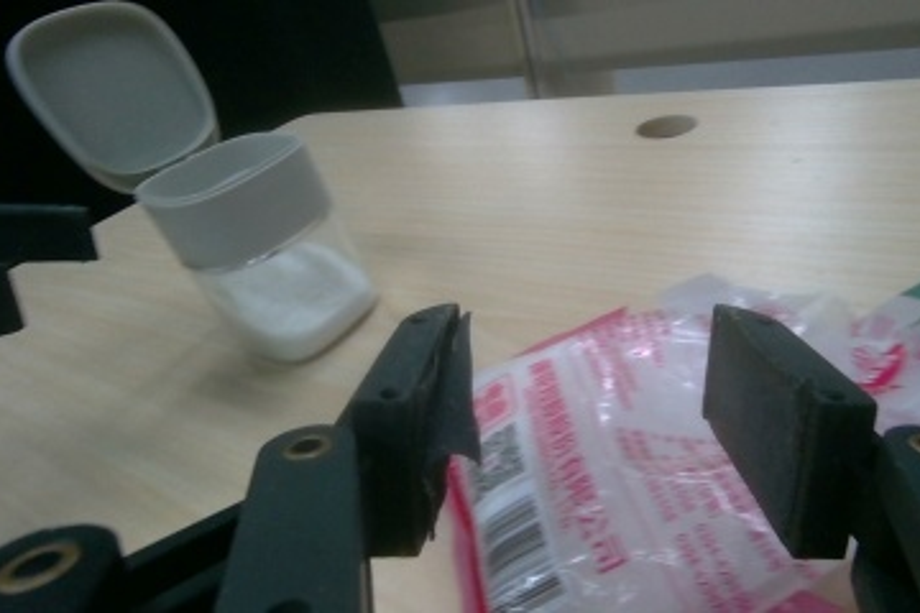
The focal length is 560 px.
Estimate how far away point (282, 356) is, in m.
0.304
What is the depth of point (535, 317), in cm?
29.5
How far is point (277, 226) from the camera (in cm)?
26.9
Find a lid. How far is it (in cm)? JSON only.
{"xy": [103, 70], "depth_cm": 27.1}
